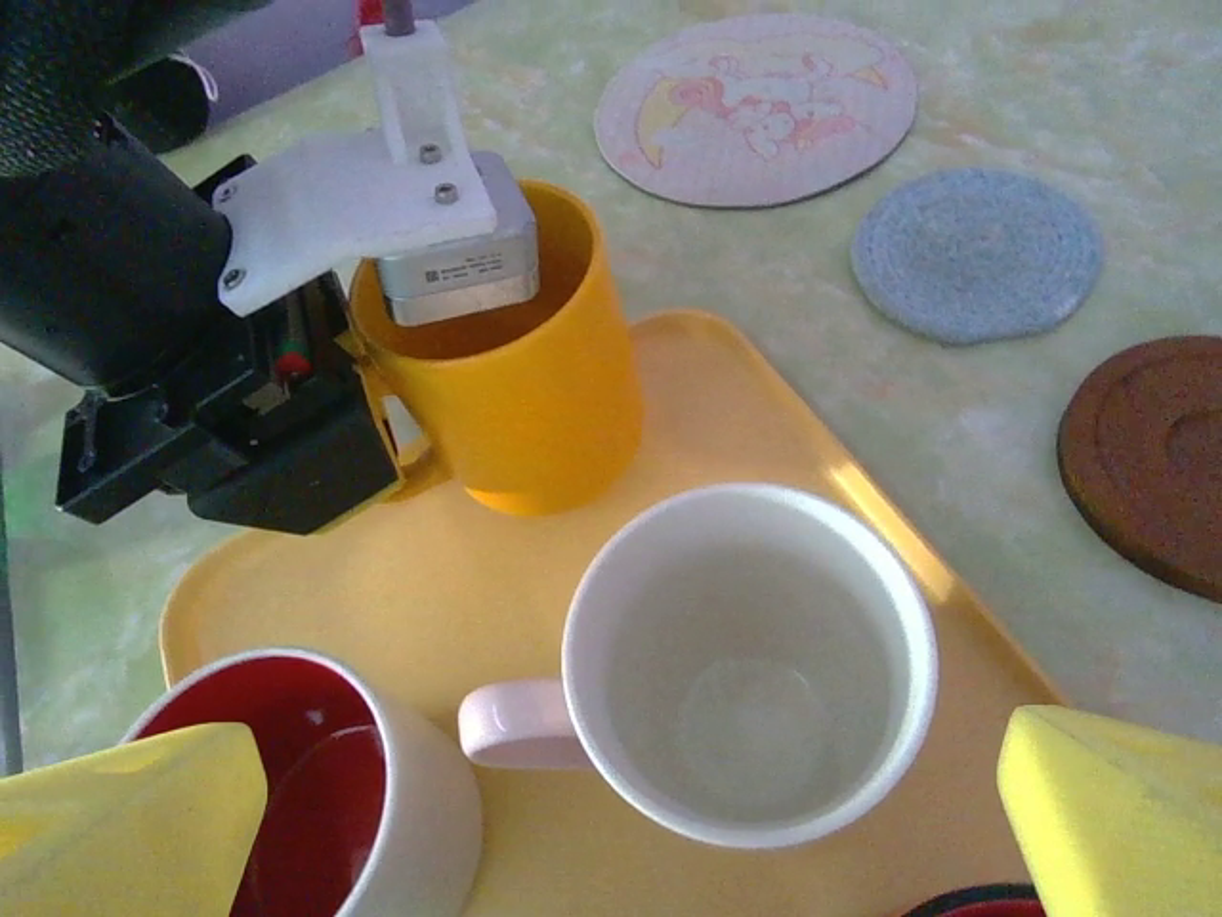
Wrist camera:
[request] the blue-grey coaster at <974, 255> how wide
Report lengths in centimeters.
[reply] 10.6 cm
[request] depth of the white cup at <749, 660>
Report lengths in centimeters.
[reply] 25.5 cm
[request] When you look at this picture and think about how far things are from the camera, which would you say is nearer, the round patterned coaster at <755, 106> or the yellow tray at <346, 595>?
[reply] The yellow tray
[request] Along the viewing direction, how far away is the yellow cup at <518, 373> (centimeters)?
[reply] 21.5 cm
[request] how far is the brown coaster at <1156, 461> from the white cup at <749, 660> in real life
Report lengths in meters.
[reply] 0.167 m
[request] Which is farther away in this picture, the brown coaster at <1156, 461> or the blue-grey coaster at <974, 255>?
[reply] The blue-grey coaster
